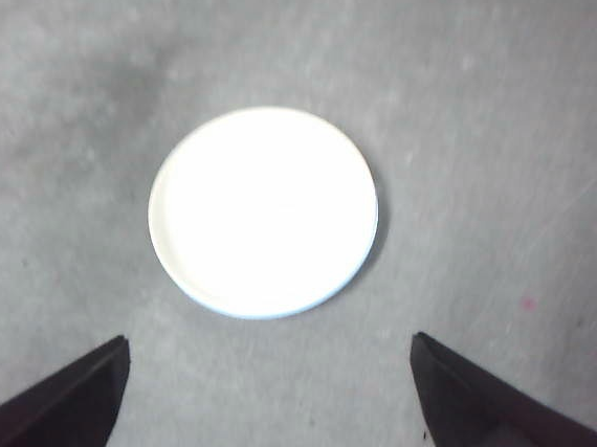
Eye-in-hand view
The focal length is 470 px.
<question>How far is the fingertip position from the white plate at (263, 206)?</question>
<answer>33.1 centimeters</answer>
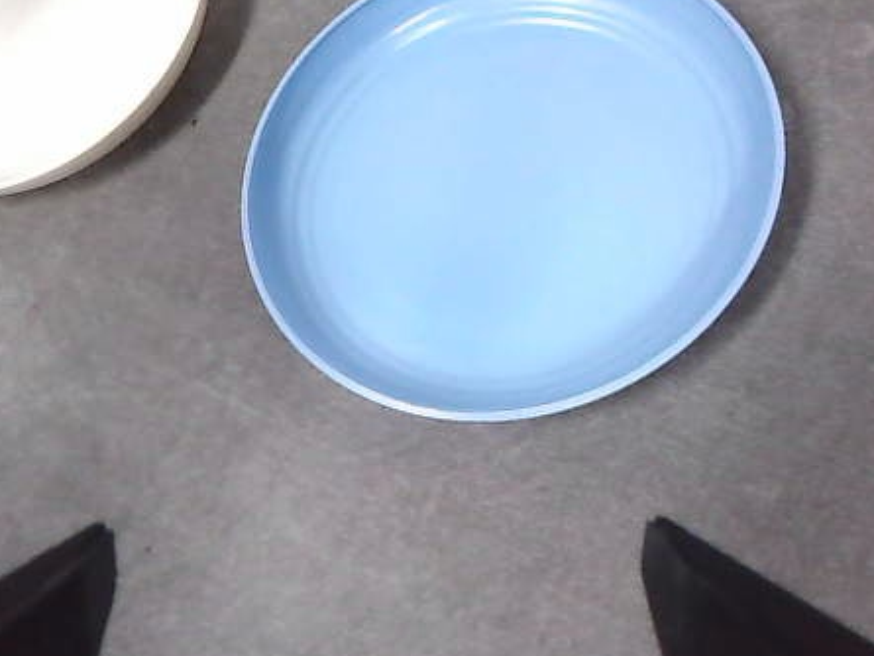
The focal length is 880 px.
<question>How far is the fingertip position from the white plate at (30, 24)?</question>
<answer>41.5 centimeters</answer>
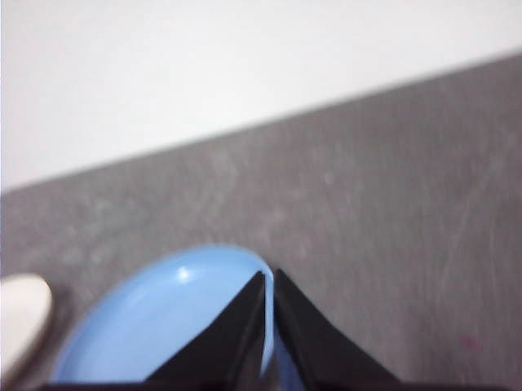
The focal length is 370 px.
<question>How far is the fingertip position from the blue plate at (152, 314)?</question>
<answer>27.1 centimeters</answer>
